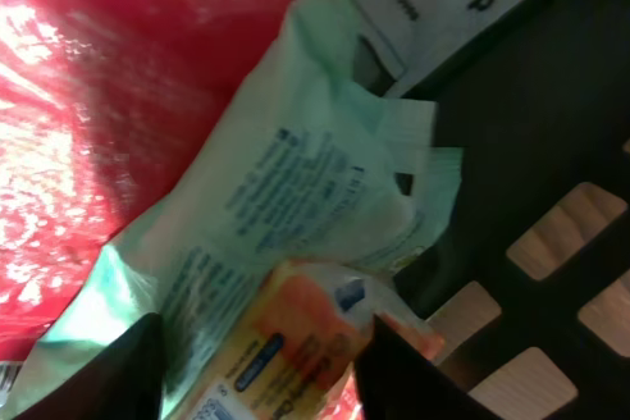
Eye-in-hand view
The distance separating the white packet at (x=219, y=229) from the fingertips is 2.8 cm.
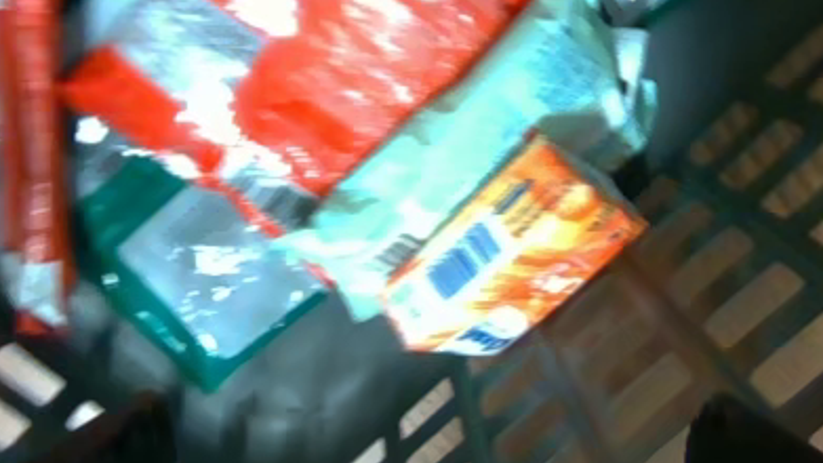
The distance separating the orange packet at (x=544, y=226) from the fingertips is 11.9 cm.
